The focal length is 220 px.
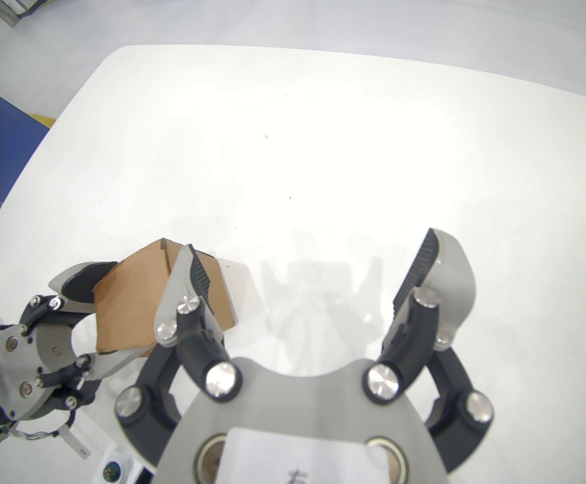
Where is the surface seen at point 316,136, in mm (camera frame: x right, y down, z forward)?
(25, -128, 290)

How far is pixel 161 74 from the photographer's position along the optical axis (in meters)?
0.402

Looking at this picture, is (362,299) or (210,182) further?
(210,182)

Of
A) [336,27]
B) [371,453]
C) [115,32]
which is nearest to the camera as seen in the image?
[371,453]

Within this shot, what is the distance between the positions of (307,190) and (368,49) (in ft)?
4.752

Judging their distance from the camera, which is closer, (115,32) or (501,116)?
(501,116)

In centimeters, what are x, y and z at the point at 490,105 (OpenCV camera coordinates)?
(23.7, -15.7, 25.7)

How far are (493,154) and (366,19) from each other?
1.683m

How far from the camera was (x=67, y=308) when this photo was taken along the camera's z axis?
0.562 feet

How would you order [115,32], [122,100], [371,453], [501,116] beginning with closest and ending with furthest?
[371,453], [501,116], [122,100], [115,32]

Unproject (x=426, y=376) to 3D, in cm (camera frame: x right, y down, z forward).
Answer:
(11.4, 12.8, 19.0)

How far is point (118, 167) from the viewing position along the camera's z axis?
0.344 meters

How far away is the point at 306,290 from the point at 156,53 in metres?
0.575

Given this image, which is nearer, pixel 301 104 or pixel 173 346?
pixel 173 346

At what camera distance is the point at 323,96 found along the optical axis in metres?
0.309

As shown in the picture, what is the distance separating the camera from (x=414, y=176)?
249 millimetres

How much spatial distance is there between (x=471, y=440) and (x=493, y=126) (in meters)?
0.323

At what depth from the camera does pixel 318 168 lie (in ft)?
0.902

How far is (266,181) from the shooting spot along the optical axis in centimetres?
28.3

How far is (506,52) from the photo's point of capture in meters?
1.066

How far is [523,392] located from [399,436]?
229 mm

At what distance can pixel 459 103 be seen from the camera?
26.6 cm
